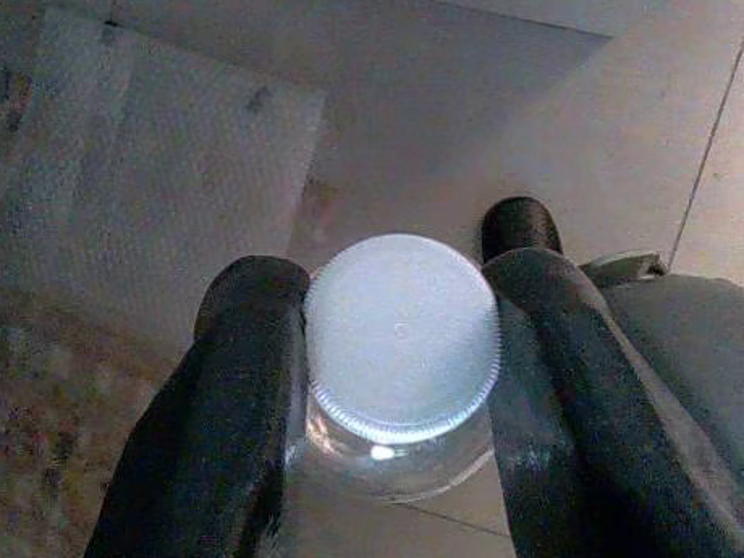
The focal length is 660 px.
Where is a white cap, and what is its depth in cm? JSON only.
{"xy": [401, 311], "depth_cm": 8.9}
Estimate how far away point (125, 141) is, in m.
0.650
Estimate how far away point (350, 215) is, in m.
0.627
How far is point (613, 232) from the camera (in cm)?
59.7
